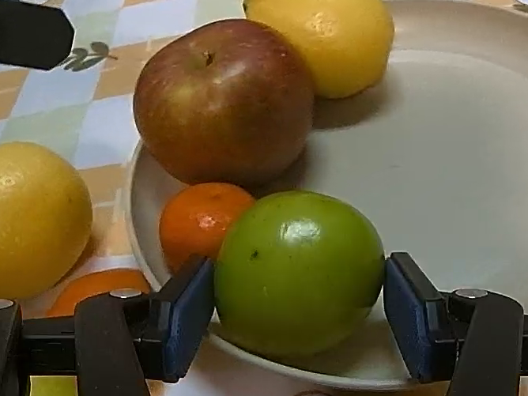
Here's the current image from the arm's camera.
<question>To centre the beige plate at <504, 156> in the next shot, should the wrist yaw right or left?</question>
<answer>right</answer>
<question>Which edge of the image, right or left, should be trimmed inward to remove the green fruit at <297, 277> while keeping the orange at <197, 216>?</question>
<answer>right</answer>
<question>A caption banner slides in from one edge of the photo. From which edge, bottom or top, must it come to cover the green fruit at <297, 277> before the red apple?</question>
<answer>bottom</answer>
